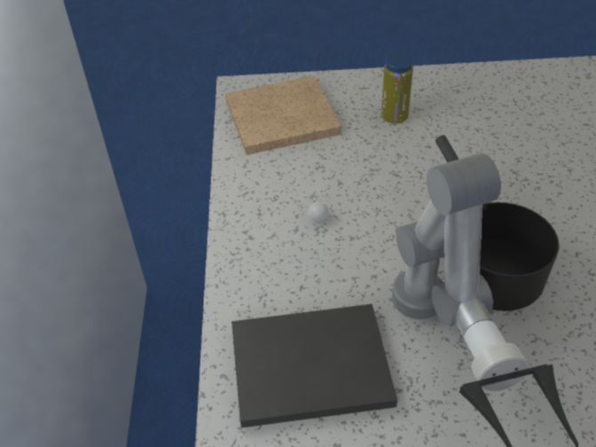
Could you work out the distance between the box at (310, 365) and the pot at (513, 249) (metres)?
0.45
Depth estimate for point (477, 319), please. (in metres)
1.08
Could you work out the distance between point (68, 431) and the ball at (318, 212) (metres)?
0.69
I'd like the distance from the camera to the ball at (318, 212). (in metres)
1.34
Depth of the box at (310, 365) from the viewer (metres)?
1.12
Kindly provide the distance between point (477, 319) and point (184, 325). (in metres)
1.28
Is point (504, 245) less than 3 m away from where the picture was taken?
Yes.
